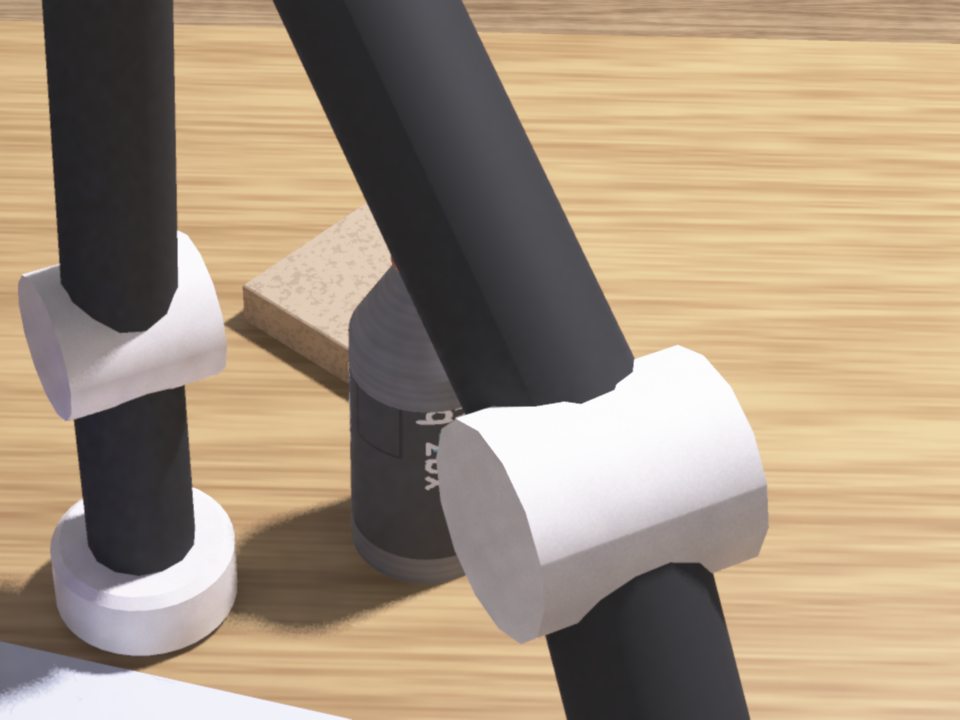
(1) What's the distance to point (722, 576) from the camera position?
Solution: Roughly 110.8cm
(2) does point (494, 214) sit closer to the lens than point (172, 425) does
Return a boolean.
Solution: True
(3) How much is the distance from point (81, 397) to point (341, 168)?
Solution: Roughly 37.8cm
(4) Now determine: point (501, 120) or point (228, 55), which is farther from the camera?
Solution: Point (228, 55)
